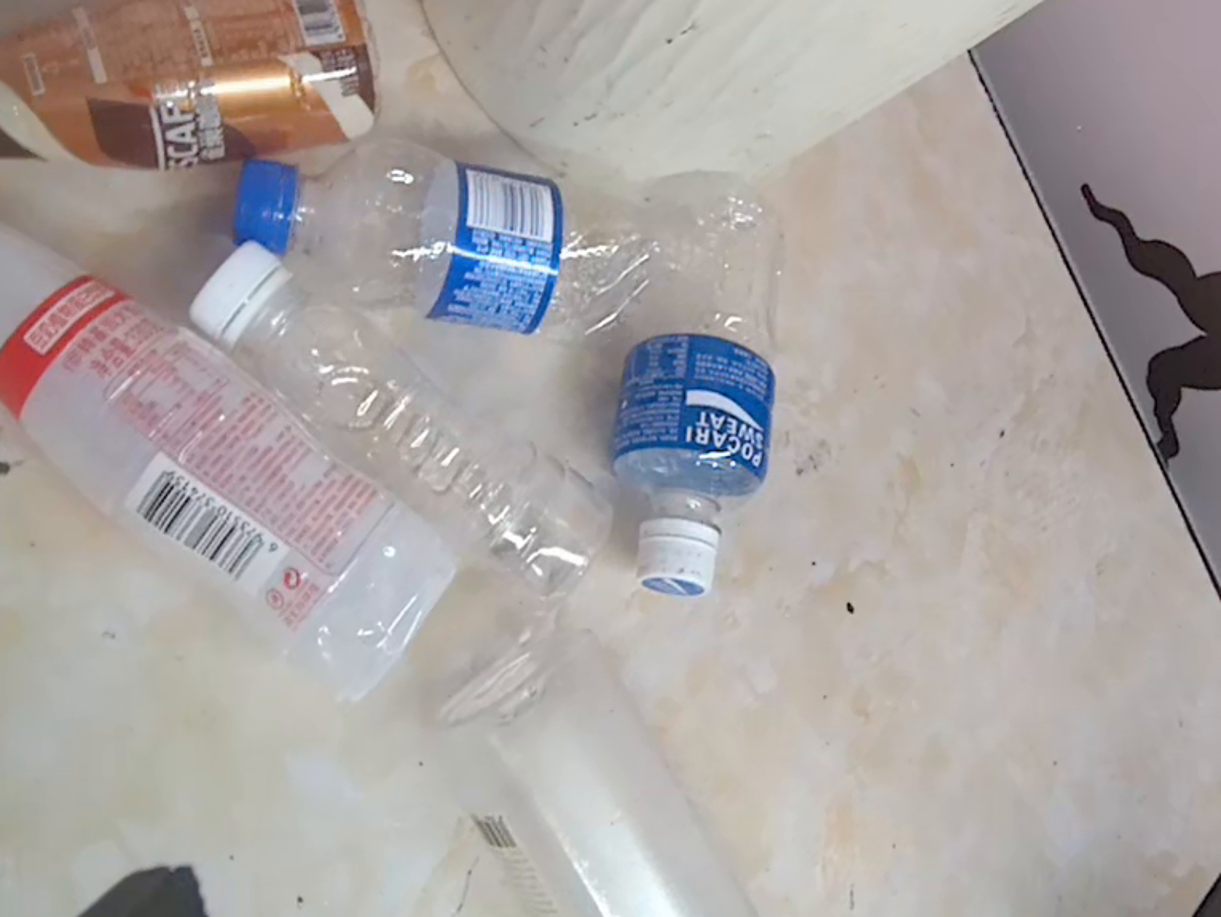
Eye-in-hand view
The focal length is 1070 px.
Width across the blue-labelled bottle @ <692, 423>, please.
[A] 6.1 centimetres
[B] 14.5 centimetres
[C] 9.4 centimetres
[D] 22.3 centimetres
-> [A] 6.1 centimetres
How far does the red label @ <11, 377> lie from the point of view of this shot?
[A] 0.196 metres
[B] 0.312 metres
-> [B] 0.312 metres
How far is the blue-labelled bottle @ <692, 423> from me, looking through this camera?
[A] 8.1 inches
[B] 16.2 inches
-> [B] 16.2 inches
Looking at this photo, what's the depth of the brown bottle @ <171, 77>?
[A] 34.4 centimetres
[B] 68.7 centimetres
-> [A] 34.4 centimetres
